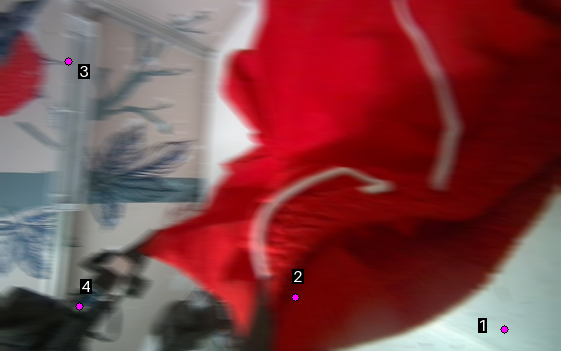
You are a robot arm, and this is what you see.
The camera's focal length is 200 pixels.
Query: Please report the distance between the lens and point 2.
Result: 8.4 cm
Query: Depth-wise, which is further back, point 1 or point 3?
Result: point 3
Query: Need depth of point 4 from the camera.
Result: 31.8 cm
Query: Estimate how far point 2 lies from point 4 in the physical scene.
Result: 43.3 cm
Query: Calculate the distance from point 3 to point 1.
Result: 90.7 cm
